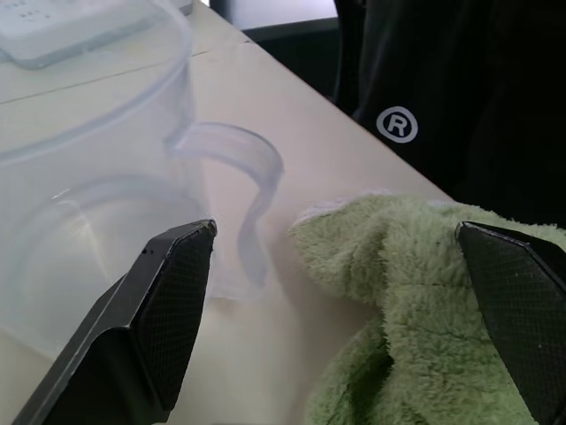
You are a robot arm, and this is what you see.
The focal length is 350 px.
nearer the camera, pixel (302, 354) or pixel (409, 291):
pixel (409, 291)
nearer the camera, pixel (358, 367) or pixel (415, 389):
pixel (415, 389)
nearer the camera, pixel (429, 309) or pixel (40, 22):
pixel (429, 309)
